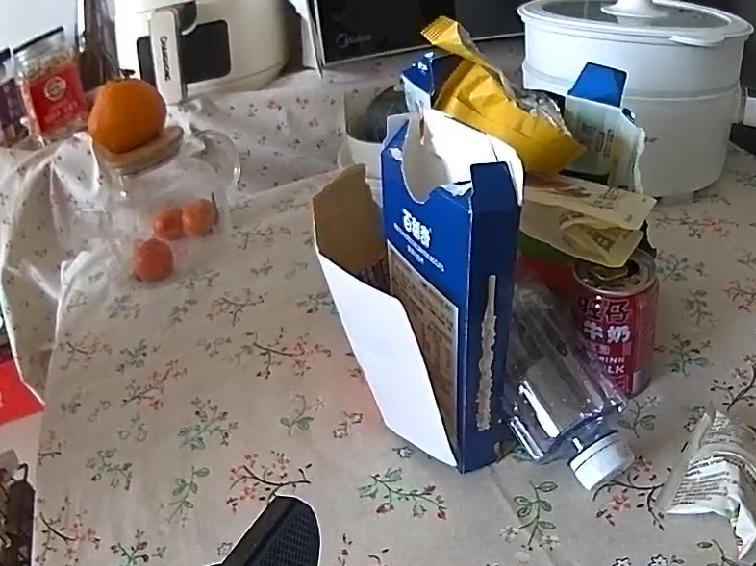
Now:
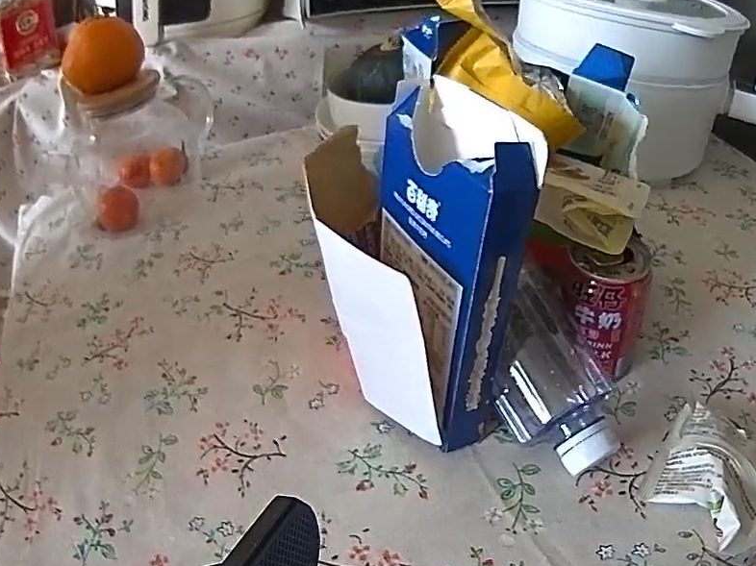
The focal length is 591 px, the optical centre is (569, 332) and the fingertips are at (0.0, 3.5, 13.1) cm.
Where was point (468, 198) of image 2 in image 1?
[453, 221]
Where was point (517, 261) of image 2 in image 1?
[511, 280]
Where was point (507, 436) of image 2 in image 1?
[524, 455]
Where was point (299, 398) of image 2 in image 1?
[324, 428]
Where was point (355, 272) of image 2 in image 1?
[358, 302]
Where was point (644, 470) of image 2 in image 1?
[663, 482]
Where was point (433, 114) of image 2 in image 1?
[424, 146]
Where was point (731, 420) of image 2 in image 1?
[752, 427]
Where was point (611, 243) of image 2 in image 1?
[612, 257]
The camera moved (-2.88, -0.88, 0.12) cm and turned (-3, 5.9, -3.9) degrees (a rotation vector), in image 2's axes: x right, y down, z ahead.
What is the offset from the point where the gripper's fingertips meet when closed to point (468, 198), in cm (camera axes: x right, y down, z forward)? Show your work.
In image 1: (453, 221)
Lens distortion: small
Corrected for the turn = (453, 221) rotated by (3, -5.9, 3.9) degrees = (396, 175)
Parallax in x = 396 − 468 = -72 px
Pixels from centre = 396 − 569 = -173 px
Depth = (focal length × move right − pixels from centre × move ahead) ÷ parallax = (591 × (-2.88) − (-173) × 0.12) ÷ (-72) = (-1702.08 − (-20.76)) ÷ (-72) = -1681.32 ÷ (-72) = 23.4 cm
Right of the camera ≈ -4.1 cm
Down from the camera ≈ -5.4 cm
From the fingertips = (right, down, depth) − fingertips = (-4.1, -5.4, 23.4) − (0.0, 3.5, 13.1) = (-4.1, -8.9, 10.3) cm
Between the fingers? no
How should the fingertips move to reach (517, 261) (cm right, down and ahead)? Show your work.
In image 1: (511, 280)
Lens distortion: small
Corrected for the turn = (511, 280) rotated by (3, -5.9, 3.9) degrees = (453, 242)
Parallax in x = 453 − 517 = -64 px
Pixels from centre = 453 − 569 = -116 px
Depth = (focal length × move right − pixels from centre × move ahead) ÷ parallax = (591 × (-2.88) − (-116) × 0.12) ÷ (-64) = (-1702.08 − (-13.92)) ÷ (-64) = -1688.16 ÷ (-64) = 26.4 cm
Right of the camera = (x − centre x) × depth ÷ focal length = (517 − 569) × 26.4 ÷ 591 = -2.3 cm
Down from the camera = (y − centre y) × depth ÷ focal length = (261 − 332) × 26.4 ÷ 591 = -3.2 cm
From the fingertips = (right, down, depth) − fingertips = (-2.3, -3.2, 26.4) − (0.0, 3.5, 13.1) = (-2.3, -6.7, 13.3) cm
Between the fingers? no
